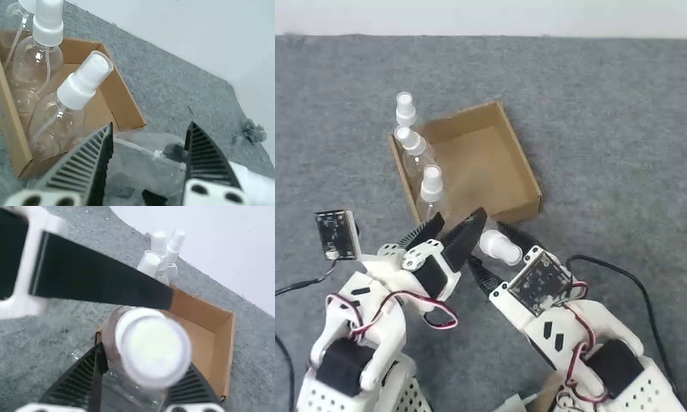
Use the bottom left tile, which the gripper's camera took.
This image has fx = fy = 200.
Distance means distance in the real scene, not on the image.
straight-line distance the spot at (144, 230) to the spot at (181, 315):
317 millimetres
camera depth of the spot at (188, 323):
317 millimetres
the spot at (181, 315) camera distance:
321 millimetres
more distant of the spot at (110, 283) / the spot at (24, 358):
The spot at (24, 358)
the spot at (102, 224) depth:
539 millimetres
